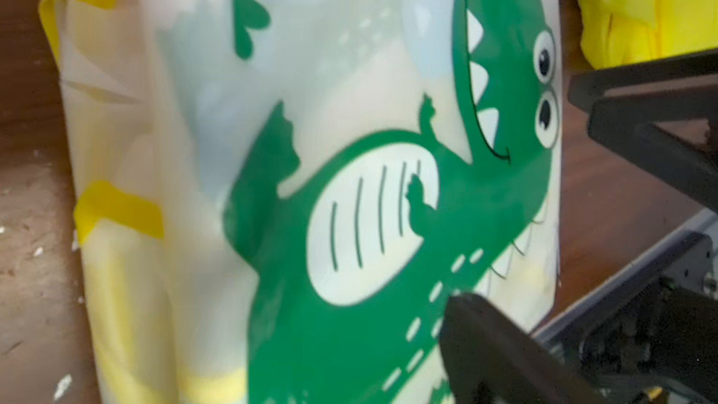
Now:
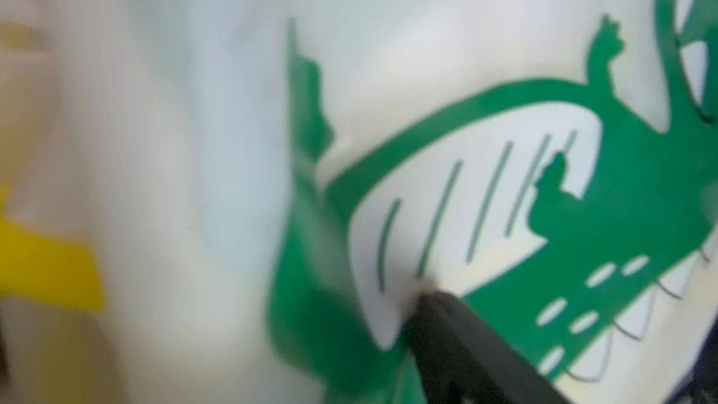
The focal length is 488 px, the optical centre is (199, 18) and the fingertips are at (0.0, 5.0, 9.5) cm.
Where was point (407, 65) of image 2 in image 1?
[327, 123]
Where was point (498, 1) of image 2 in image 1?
[367, 88]
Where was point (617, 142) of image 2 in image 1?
[446, 169]
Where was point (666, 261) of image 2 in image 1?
[494, 252]
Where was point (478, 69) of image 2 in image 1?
[361, 124]
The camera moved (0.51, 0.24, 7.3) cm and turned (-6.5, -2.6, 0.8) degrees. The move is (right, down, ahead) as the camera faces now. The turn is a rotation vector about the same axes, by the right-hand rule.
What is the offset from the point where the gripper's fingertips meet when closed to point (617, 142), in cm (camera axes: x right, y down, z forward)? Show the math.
Match in image 1: (446, 169)
Lens distortion: small
With the camera's turn undone = (446, 169) rotated by (6.5, 2.6, -0.8) degrees = (469, 109)
Parallax in x = 469 - 617 = -148 px
Pixels from centre = 469 - 199 = 270 px
Depth = (focal length * move right - pixels from centre * move ahead) / parallax = (488 * 0.51 - 270 * 7.3) / (-148) = (248.88 - 1971) / (-148) = -1722.12 / (-148) = 11.6 cm
Right of the camera: about 10.0 cm
Down from the camera: about 2.7 cm
From the fingertips = (right, down, depth) - fingertips = (10.0, 2.7, 11.6) - (0.0, 5.0, 9.5) = (10.0, -2.3, 2.1) cm
Would the fingertips close on that exact spot? no
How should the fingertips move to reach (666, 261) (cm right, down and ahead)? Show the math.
Match in image 1: (494, 252)
Lens distortion: small
With the camera's turn undone = (494, 252) rotated by (6.5, 2.6, -0.8) degrees = (513, 189)
Parallax in x = 513 - 666 = -153 px
Pixels from centre = 513 - 199 = 314 px
Depth = (focal length * move right - pixels from centre * move ahead) / parallax = (488 * 0.51 - 314 * 7.3) / (-153) = (248.88 - 2292.2) / (-153) = -2043.32 / (-153) = 13.4 cm
Right of the camera: about 12.9 cm
Down from the camera: about 6.2 cm
From the fingertips = (right, down, depth) - fingertips = (12.9, 6.2, 13.4) - (0.0, 5.0, 9.5) = (12.9, 1.2, 3.9) cm
Would the fingertips close on that exact spot? no
